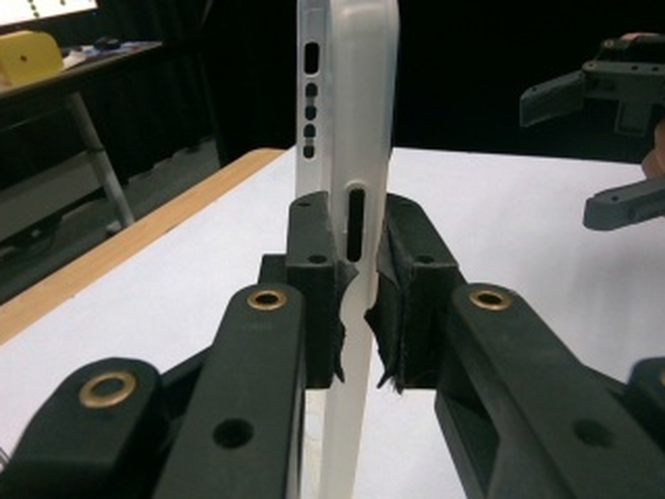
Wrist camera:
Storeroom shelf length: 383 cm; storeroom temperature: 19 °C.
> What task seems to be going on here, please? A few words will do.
Gripping what looks like a phone case
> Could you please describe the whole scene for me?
A black gripper holds a pale, translucent object with cutouts, which looks like a phone case, upright above a white surface with a wooden edge. Part of another dark gripper is visible on the right. A desk with a yellow object on it stands in the background on the left, and the area behind the table is dark.
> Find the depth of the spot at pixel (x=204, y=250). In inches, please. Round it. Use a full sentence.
The camera is separated from the spot at pixel (x=204, y=250) by 18 inches.
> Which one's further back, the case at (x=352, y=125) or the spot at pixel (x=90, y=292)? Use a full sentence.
In terms of distance to the camera, between the case at (x=352, y=125) and the spot at pixel (x=90, y=292) the larger belongs to the spot at pixel (x=90, y=292).
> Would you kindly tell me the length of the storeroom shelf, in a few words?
383 cm
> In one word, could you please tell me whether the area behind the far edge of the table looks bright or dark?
Dark
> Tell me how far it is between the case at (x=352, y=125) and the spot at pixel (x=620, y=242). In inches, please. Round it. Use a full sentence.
The distance from the case at (x=352, y=125) to the spot at pixel (x=620, y=242) is 15 inches.
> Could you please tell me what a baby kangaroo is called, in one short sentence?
A baby kangaroo is called a joey.
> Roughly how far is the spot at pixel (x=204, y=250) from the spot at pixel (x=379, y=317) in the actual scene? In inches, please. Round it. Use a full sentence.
The actual distance between the spot at pixel (x=204, y=250) and the spot at pixel (x=379, y=317) is close to 15 inches.
